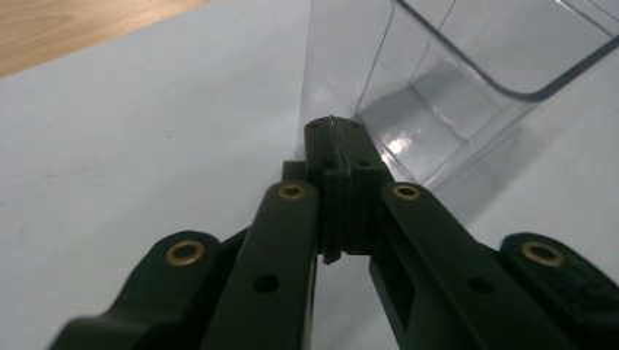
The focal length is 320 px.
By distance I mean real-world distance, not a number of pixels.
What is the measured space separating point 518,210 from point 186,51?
7.88 inches

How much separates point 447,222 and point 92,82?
187mm

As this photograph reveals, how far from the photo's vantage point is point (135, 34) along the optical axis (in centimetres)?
18.7

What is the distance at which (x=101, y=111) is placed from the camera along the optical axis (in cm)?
16.1

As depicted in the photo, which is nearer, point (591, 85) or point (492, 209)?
point (492, 209)

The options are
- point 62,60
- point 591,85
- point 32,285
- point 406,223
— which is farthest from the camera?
point 591,85

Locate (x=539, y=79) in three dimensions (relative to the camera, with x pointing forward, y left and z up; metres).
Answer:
(0.209, -0.153, 0.064)

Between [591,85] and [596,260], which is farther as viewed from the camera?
[591,85]

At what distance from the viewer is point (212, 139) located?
16.0 cm

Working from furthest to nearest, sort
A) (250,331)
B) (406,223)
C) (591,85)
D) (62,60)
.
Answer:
(591,85) > (62,60) > (406,223) > (250,331)

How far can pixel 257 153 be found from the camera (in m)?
0.158

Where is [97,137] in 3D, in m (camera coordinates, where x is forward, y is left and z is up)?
(0.154, 0.104, 0.018)

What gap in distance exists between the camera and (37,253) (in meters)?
0.128

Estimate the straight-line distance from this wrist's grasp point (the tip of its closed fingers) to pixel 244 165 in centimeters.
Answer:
5.9

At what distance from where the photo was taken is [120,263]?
13.0cm

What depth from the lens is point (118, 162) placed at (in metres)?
0.149

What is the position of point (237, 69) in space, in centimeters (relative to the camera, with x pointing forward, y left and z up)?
(18.1, 4.2, 6.1)

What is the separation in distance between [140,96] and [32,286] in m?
0.098

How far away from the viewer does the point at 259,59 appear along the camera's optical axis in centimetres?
18.6

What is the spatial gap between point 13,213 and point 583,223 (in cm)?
26.5

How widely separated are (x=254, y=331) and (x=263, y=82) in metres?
0.153

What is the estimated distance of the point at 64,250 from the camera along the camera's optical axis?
0.426ft

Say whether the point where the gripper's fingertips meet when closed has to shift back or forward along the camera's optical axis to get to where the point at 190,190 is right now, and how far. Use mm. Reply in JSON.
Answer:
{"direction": "forward", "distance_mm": 39}

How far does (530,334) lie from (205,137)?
14.8 centimetres

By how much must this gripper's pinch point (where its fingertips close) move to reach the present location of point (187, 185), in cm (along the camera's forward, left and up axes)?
(4.0, 6.2, -1.0)

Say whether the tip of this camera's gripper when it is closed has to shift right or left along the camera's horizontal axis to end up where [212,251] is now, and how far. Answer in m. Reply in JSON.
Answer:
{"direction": "left", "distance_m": 0.024}

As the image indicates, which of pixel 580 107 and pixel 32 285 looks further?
pixel 580 107
